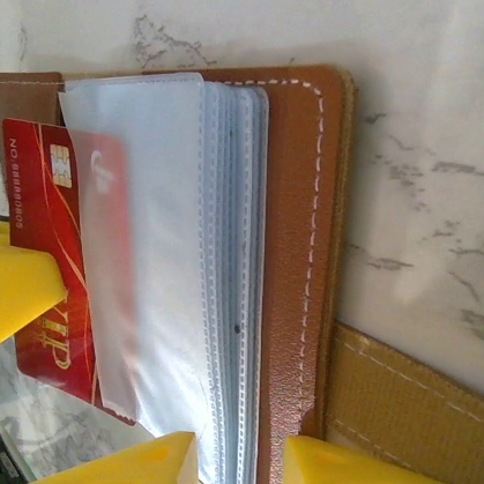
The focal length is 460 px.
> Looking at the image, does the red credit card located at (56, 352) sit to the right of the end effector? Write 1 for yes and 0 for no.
0
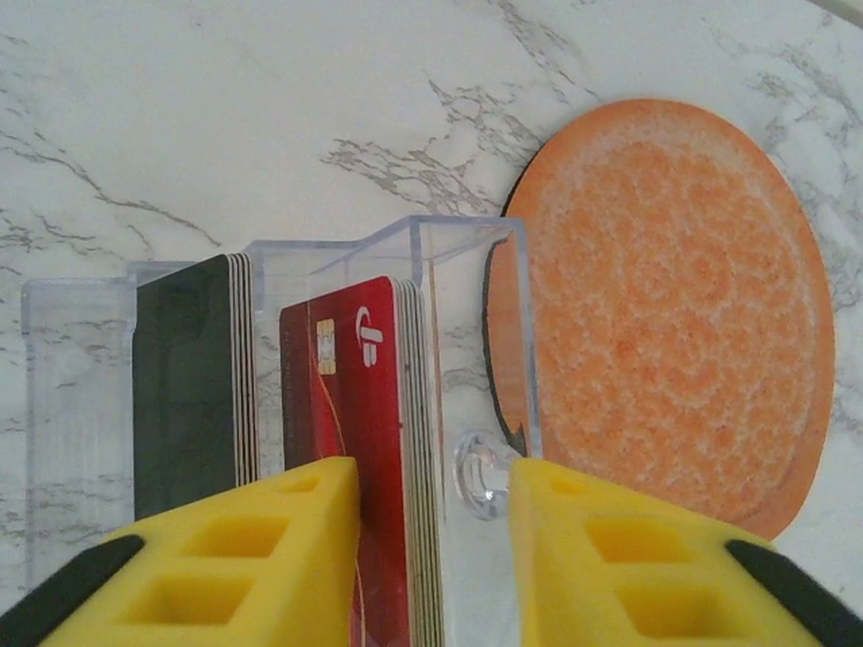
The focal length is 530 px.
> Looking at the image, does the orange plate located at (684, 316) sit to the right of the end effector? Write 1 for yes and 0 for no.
1
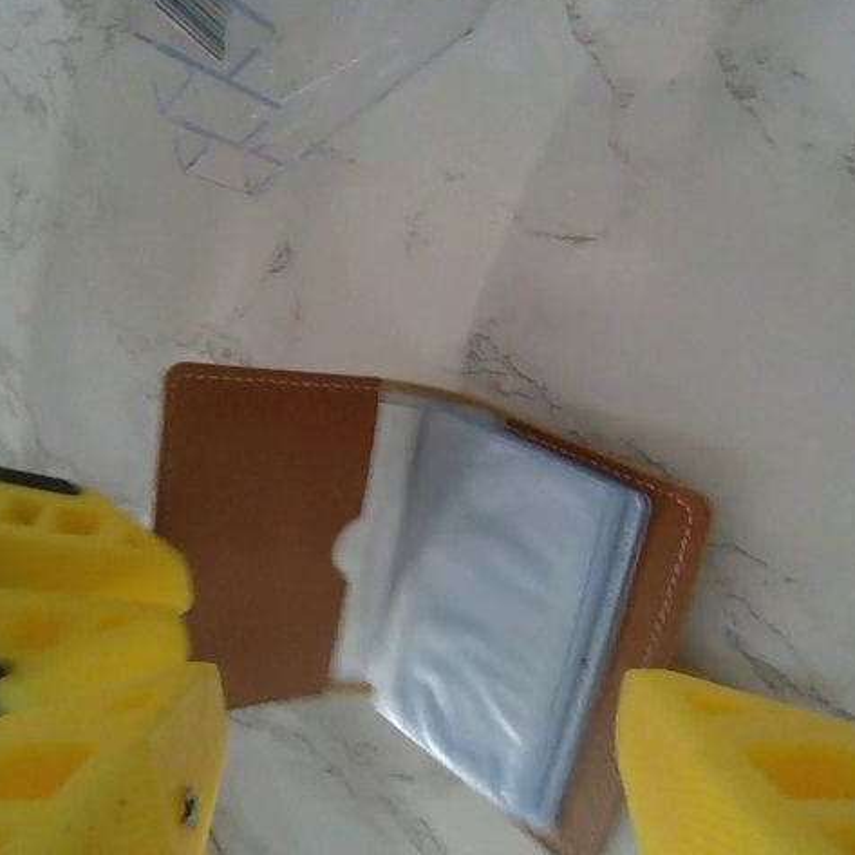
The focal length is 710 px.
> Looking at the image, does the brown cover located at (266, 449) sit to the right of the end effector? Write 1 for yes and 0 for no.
0
